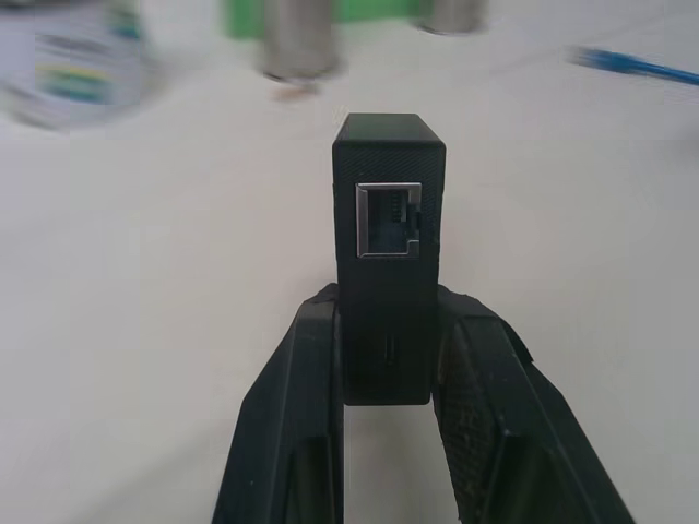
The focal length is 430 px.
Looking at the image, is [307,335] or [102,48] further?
[102,48]

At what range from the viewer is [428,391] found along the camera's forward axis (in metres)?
0.09

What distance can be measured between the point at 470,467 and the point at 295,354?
0.03 metres

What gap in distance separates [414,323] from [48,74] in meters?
0.27

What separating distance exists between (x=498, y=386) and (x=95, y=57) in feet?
0.93

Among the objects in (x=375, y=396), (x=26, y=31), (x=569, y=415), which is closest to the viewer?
(x=569, y=415)

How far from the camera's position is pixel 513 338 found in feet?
0.24

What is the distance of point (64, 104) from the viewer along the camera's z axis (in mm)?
252

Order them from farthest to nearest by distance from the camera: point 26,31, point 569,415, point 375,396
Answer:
point 26,31
point 375,396
point 569,415

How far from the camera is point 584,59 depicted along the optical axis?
0.35 m

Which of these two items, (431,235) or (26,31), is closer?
(431,235)

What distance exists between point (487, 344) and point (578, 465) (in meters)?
0.02

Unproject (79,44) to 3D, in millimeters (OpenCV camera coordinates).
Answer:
(-151, -123, 237)

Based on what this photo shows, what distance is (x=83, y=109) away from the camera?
0.26 metres

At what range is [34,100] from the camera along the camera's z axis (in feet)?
0.83

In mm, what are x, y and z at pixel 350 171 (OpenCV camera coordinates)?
(0, -17, 78)

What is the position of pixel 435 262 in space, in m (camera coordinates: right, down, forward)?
(0.016, 0.000, 0.081)

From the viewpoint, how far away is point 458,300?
85 mm

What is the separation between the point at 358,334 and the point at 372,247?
0.059ft

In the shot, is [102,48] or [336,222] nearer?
[336,222]

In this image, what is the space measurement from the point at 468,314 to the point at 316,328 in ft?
0.09

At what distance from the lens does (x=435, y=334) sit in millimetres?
83

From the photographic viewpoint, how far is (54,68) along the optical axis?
0.786 ft
